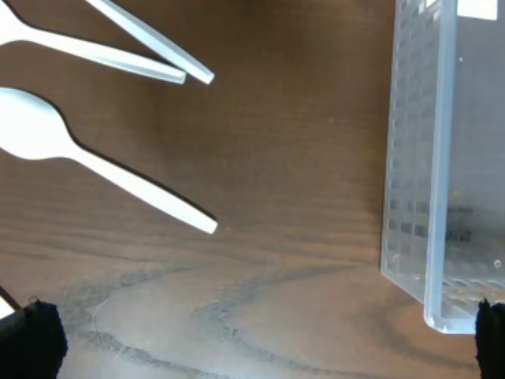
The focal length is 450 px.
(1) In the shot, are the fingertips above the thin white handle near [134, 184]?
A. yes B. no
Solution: B
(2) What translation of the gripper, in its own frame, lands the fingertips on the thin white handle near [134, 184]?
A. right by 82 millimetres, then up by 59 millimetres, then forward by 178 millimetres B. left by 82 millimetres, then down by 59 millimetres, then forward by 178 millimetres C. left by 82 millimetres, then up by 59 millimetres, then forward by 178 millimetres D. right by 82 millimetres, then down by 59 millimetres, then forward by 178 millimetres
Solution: B
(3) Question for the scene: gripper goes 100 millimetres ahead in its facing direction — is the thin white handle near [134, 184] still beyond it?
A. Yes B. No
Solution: A
